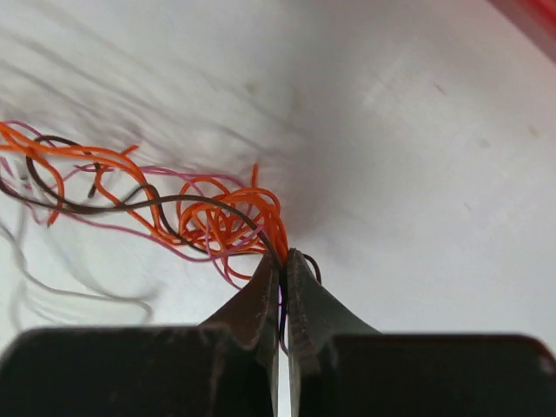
- depth of point (160, 305) relative to point (280, 192), how much more
- 37mm
- For this image, is point (44, 141) less than 110mm away from the camera? Reply YES or NO.
- NO
- is point (17, 317) further away than 100mm from cam
Reply YES or NO.
- YES
